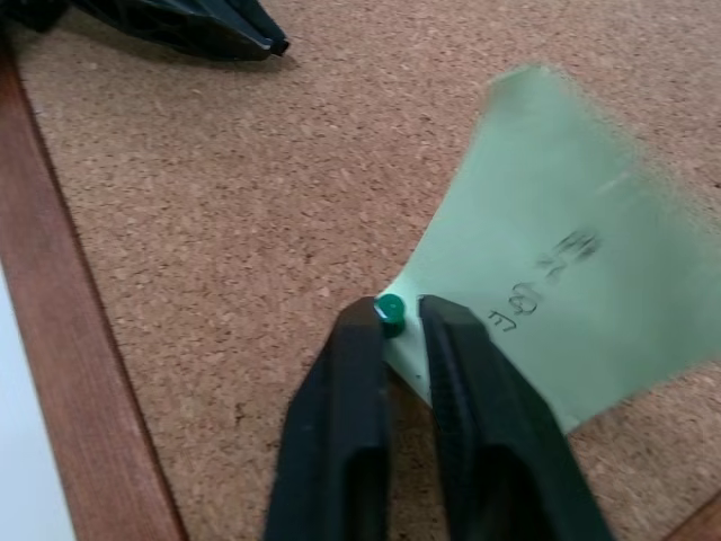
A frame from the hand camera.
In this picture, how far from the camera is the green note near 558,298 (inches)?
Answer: Roughly 3 in from the viewpoint.
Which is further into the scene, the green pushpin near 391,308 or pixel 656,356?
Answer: The green pushpin near 391,308, I'd say.
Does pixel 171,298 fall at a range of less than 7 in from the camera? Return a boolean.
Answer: True
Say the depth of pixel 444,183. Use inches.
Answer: 5 in, roughly.
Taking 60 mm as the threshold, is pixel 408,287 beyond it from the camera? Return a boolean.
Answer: True
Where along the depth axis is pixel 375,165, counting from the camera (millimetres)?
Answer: 128 mm or so.
